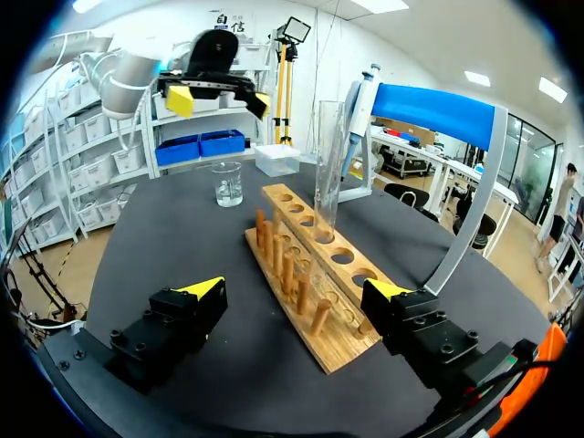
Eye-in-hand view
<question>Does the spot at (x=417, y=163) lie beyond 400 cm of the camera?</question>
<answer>No</answer>
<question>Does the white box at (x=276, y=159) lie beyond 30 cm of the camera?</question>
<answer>Yes</answer>
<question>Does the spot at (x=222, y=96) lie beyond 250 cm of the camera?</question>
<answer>No</answer>
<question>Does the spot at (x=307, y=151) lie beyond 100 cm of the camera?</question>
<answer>Yes</answer>
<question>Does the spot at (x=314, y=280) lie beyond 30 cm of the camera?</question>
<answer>No</answer>
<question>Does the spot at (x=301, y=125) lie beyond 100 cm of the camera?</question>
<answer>Yes</answer>
